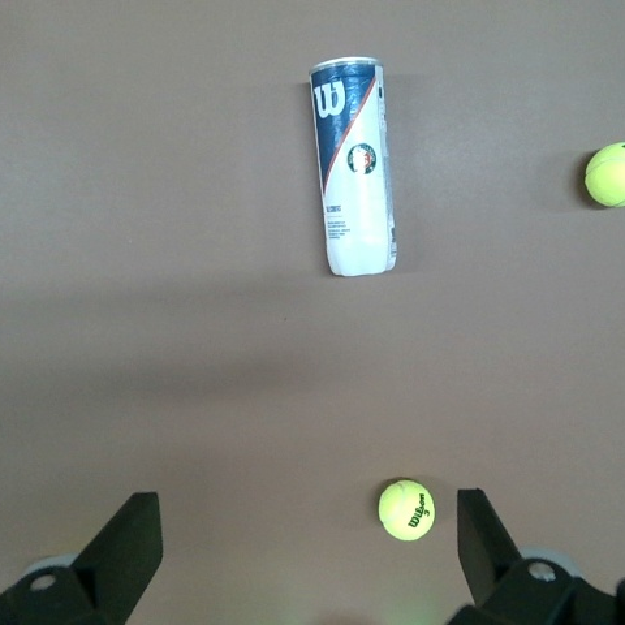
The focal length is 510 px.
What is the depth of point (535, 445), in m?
0.63
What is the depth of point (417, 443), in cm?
63.0
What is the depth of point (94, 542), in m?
0.12
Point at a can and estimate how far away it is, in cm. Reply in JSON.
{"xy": [347, 85], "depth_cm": 47.7}
